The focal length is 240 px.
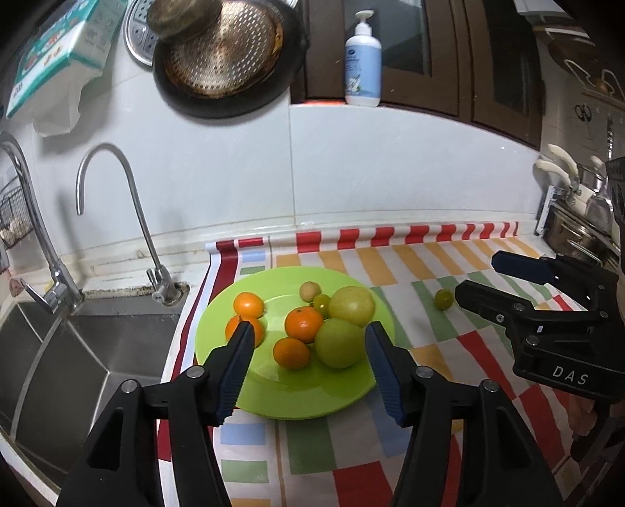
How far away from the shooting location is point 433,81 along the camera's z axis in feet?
1.10

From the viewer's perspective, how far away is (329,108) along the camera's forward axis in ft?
1.01

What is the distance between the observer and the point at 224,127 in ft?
0.99

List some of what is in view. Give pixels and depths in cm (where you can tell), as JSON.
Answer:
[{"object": "small green fruit", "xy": [321, 301], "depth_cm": 27.3}, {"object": "soap bottle", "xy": [362, 62], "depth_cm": 27.0}, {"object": "lime green plate", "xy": [297, 398], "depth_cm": 18.8}, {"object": "steel sink", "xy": [59, 371]}]

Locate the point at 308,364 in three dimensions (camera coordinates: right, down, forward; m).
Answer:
(-0.001, 0.099, 0.227)

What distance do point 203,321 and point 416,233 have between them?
38.6 centimetres

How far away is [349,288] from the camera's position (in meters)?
0.25

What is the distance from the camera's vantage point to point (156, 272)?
1.024 feet

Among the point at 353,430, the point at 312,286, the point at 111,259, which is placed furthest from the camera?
the point at 111,259

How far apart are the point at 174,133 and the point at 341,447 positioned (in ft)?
1.47

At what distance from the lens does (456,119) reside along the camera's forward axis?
0.38m

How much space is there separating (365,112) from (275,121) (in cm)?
14.0

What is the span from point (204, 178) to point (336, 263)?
25.6 centimetres

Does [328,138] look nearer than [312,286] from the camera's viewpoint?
No

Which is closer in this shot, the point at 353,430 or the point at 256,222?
the point at 353,430

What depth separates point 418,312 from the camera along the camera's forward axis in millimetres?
287

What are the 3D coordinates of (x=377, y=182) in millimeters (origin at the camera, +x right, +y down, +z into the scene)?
(117, -143, 385)

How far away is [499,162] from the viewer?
1.235ft
